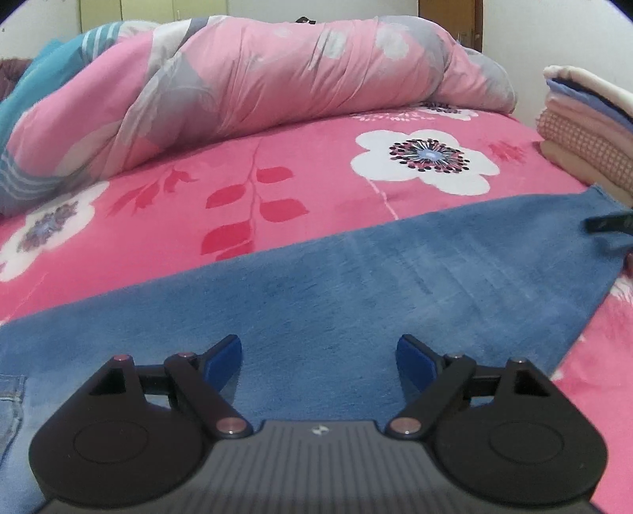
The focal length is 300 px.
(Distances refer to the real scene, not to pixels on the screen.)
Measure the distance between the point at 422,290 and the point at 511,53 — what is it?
1.963 m

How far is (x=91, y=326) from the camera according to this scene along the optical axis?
161 millimetres

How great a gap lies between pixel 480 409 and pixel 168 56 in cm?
57.0

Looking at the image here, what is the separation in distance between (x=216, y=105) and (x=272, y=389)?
454 millimetres

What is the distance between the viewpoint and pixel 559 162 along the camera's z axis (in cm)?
42.5

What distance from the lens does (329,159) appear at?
0.389 metres

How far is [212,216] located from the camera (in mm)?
295

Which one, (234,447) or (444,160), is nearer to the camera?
(234,447)

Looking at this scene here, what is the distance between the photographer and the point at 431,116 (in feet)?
1.946

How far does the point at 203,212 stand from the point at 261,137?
241 millimetres

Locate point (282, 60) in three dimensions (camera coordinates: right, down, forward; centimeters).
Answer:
(-6.3, -36.4, 41.5)

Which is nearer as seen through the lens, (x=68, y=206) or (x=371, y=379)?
(x=371, y=379)

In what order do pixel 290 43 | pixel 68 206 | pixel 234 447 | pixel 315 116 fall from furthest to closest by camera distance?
pixel 315 116
pixel 290 43
pixel 68 206
pixel 234 447

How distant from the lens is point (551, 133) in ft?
1.379

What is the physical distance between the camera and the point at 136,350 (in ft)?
0.505

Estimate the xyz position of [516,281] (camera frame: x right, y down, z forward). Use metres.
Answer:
(0.144, 0.008, 0.181)

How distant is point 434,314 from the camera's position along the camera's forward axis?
167 millimetres

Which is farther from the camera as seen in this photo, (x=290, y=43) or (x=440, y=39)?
(x=440, y=39)

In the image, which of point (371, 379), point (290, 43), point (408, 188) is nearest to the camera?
point (371, 379)

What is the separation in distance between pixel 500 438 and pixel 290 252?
178 millimetres

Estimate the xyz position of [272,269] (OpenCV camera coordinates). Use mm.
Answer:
(-31, -1, 199)

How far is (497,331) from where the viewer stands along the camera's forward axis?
0.152 m

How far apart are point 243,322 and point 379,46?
24.92 inches
